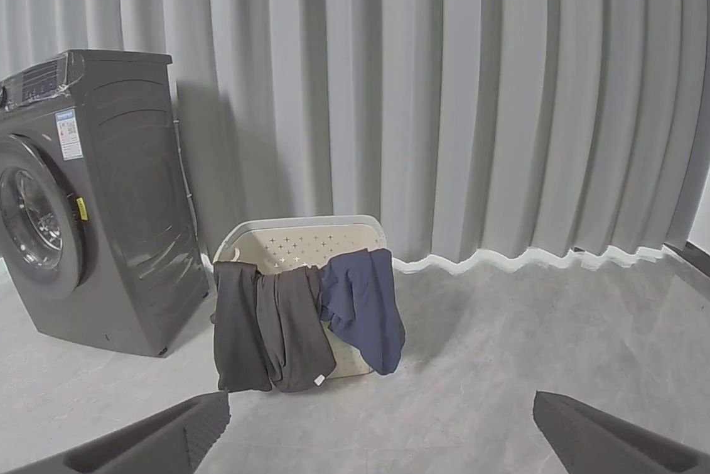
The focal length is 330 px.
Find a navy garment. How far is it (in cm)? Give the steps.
Location: (358, 307)
Edges: (349, 253), (370, 365)
Span in pixels = sqrt((370 - 349)^2 + (365 - 253)^2) = 114 px
Physical span ≈ 23.3 cm
Distance = focal length * physical span / span in pixels = 330 * 23.3 / 114 = 67.4 cm
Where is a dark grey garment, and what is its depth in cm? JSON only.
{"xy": [300, 358], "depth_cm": 65.1}
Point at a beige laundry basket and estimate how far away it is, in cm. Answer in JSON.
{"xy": [270, 243], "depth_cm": 87.3}
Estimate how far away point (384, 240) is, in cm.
74.4
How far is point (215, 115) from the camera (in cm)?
107.3
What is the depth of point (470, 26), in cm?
92.7
